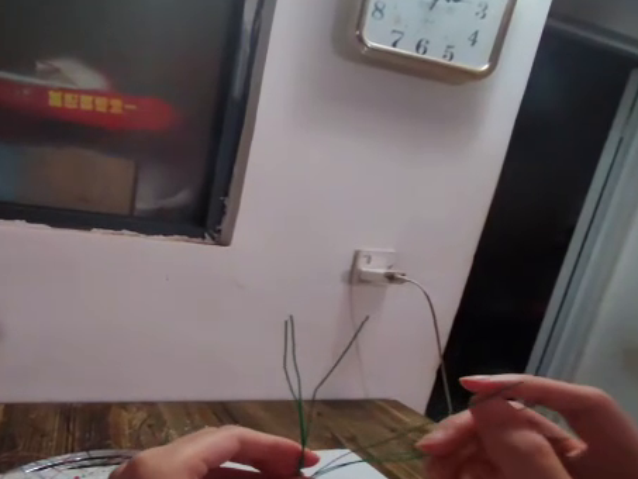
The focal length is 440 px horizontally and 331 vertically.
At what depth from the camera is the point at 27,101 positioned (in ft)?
2.05

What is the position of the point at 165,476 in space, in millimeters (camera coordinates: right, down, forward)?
(-50, 105, 127)

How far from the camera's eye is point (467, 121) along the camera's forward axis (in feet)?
3.08

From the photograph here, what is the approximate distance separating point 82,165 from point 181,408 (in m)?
0.56

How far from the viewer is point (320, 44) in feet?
2.58

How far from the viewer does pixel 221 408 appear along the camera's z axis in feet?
2.32

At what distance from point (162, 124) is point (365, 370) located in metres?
0.71

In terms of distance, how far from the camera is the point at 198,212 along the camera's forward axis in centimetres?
75.7

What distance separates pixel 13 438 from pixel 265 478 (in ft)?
1.75

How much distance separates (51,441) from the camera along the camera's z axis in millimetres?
488

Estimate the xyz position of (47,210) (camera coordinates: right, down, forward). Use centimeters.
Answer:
(-42.7, -6.6, 64.1)

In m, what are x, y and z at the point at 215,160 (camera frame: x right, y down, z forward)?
(-0.180, -0.175, 0.764)

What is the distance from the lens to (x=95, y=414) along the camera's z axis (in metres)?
0.60

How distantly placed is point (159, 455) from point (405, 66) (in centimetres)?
86.9

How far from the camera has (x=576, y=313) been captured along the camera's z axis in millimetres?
1738

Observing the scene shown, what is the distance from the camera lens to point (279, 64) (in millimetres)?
757
